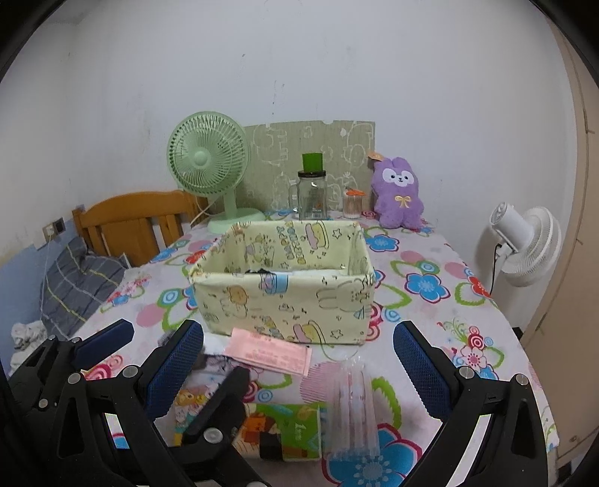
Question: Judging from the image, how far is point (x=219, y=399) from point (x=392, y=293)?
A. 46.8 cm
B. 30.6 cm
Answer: B

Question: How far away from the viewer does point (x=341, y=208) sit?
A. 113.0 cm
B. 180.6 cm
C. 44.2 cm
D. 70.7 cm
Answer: D

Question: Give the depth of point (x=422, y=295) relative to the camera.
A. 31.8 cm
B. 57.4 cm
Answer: A

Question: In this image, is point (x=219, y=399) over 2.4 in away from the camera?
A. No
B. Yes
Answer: B

